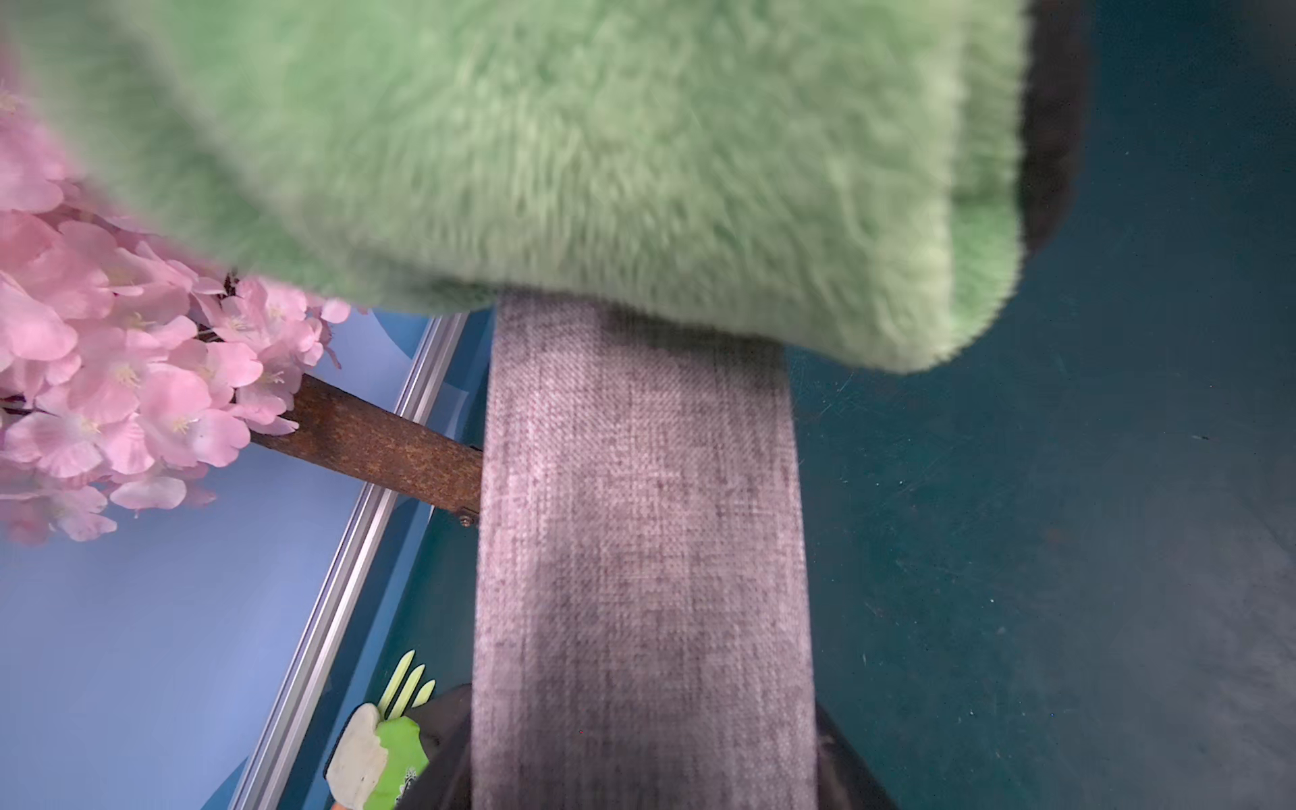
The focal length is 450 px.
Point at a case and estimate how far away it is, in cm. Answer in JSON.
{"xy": [642, 561], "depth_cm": 6.9}
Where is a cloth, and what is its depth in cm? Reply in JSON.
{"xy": [561, 153], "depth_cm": 5.0}
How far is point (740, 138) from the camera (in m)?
0.049
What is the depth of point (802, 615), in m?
0.072
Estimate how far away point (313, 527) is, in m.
0.467
